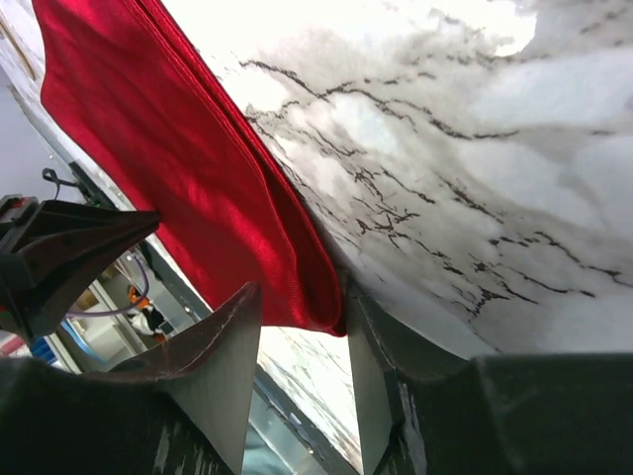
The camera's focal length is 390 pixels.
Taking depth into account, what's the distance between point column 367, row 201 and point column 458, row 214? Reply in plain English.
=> Around 29 millimeters.
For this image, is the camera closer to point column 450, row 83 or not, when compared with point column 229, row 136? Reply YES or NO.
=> YES
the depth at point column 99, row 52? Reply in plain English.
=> It's about 198 millimeters away.
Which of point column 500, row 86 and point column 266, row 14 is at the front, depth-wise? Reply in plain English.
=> Going with point column 500, row 86.
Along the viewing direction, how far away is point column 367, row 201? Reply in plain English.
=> Somewhere near 113 millimeters.
